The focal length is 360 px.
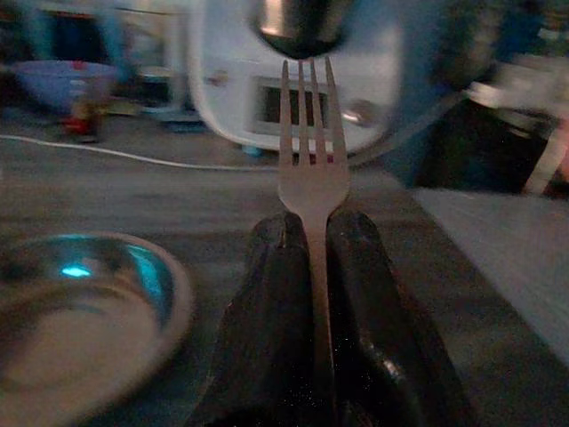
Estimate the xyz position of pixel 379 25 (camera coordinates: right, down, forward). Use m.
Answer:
(0.127, -0.243, 0.482)

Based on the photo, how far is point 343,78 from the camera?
47.4 centimetres

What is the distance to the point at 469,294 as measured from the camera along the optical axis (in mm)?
247

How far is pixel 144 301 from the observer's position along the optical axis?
0.205 m

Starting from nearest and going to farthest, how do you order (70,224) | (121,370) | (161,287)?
(121,370) < (161,287) < (70,224)

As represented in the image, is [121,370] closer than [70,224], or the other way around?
[121,370]

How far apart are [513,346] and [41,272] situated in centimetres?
28.3

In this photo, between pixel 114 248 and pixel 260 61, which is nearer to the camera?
pixel 114 248

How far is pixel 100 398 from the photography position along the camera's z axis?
0.152 metres

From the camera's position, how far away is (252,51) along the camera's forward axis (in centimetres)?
47.2

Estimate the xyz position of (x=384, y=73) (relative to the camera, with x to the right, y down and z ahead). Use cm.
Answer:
(13.2, -17.7, 47.7)

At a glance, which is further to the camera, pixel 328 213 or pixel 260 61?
pixel 260 61

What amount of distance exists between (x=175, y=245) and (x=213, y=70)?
0.931 ft

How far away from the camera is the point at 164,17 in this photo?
22.52 inches

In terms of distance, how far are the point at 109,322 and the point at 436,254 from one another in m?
0.238

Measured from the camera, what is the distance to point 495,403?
0.174 m

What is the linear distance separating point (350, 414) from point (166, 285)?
0.570 feet

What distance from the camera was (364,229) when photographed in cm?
7.9

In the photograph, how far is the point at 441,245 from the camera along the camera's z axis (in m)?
0.303

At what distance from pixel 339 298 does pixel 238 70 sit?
447mm

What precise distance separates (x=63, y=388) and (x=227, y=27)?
0.445 metres

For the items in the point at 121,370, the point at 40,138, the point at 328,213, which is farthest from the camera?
the point at 40,138

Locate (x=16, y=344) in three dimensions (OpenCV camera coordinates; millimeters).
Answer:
(-134, 69, 180)
